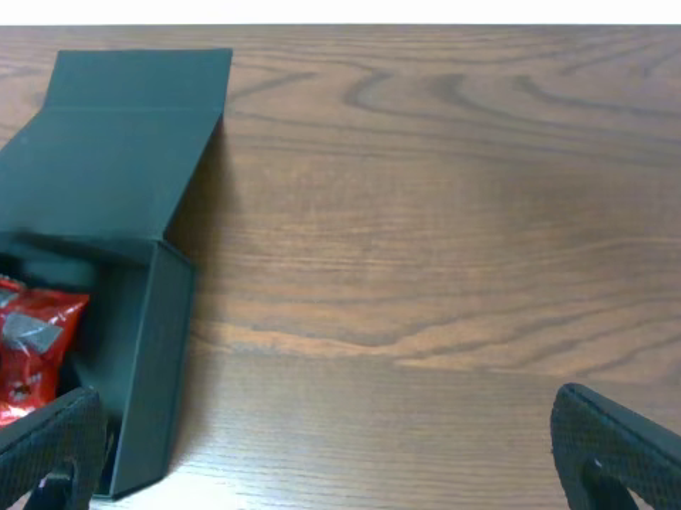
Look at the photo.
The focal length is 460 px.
Q1. from the fingertips, is the box located at [57, 218] under 20cm away
(a) No
(b) Yes
A1. (a)

